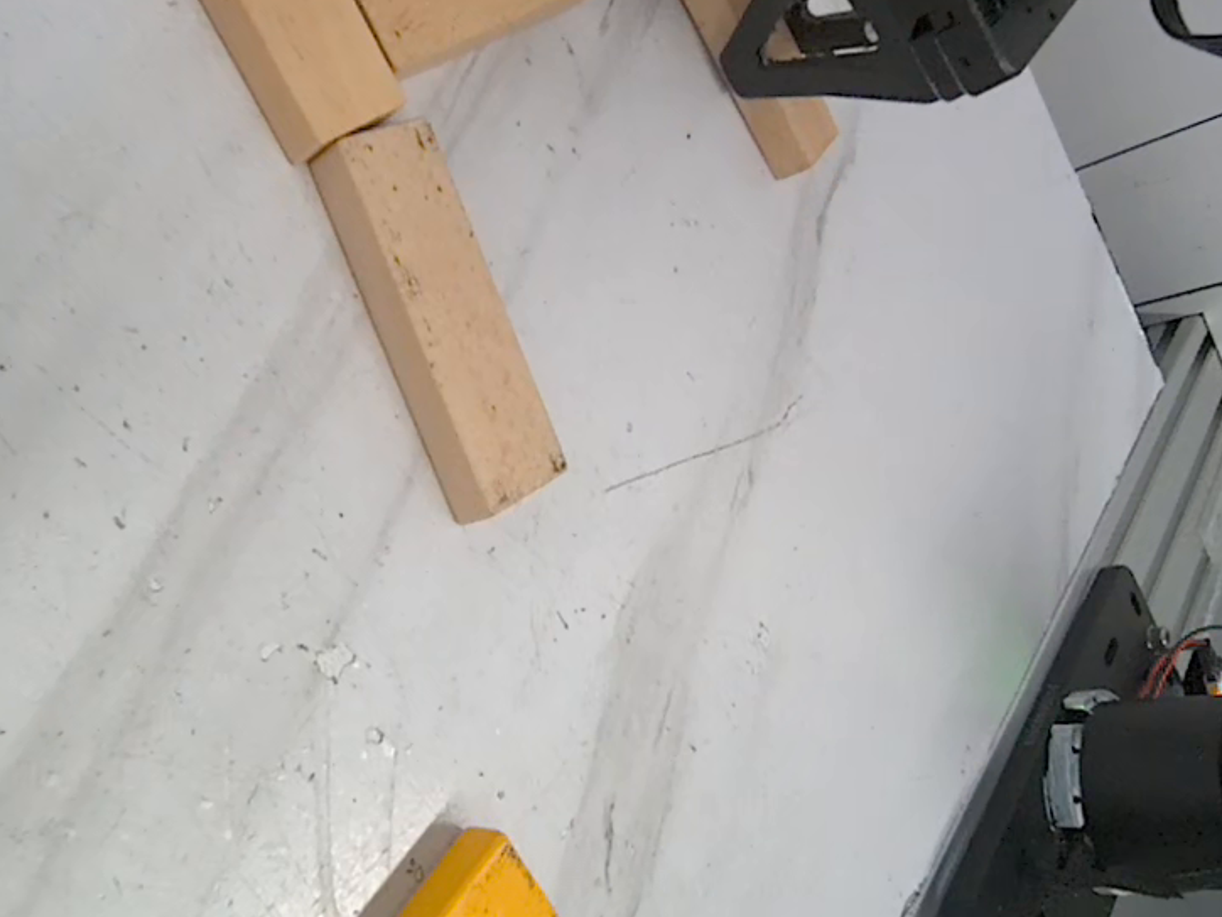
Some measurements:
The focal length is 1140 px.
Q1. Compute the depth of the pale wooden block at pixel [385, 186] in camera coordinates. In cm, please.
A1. 26.4 cm

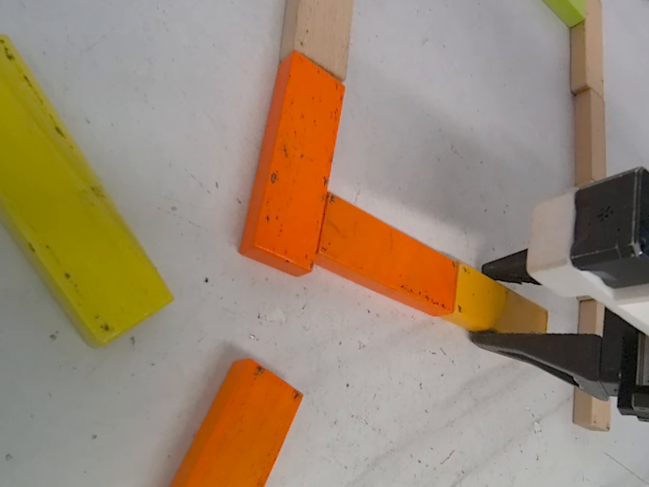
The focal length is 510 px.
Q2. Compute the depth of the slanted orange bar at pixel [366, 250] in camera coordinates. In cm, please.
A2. 24.0 cm

